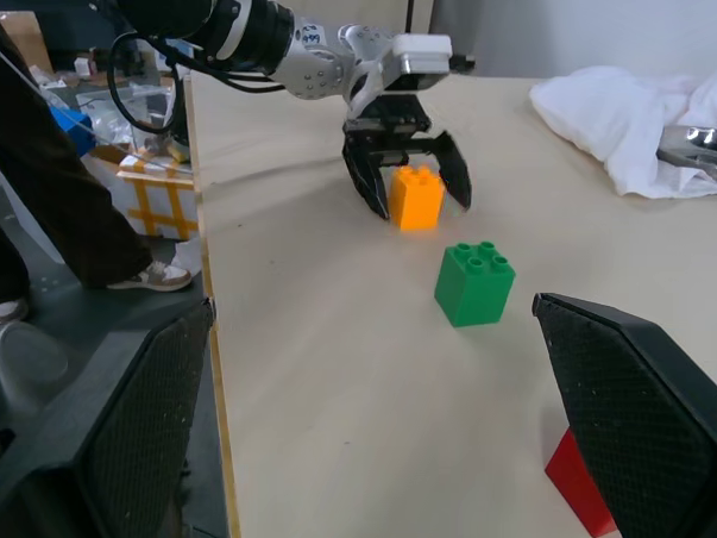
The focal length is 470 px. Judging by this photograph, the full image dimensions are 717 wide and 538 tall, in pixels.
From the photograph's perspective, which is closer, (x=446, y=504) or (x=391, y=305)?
(x=446, y=504)

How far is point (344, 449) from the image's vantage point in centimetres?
20.9

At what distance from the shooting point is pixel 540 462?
0.690 ft

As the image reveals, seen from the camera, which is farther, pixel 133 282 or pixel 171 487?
pixel 133 282

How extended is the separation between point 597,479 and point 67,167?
135.5cm

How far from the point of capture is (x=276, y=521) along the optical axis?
0.590 ft

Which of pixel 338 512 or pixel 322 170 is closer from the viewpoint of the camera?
pixel 338 512

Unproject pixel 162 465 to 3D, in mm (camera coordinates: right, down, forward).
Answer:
(-31, 31, 72)

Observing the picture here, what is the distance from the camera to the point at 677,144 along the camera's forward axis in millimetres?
566

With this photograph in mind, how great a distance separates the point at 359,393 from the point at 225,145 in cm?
33.4

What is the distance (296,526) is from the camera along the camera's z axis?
17.9 cm

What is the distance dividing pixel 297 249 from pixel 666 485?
29.0 centimetres

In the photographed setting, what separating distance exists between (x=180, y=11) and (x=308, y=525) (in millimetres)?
324

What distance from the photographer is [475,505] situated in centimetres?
19.2

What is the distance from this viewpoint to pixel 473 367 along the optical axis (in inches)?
10.11

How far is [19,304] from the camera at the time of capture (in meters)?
1.245

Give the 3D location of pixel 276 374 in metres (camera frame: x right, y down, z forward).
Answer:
(-0.043, 0.054, 0.241)

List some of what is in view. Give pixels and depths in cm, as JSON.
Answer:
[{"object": "orange cube", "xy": [417, 196], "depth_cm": 35.5}, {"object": "green cube", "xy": [475, 283], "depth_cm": 26.4}]
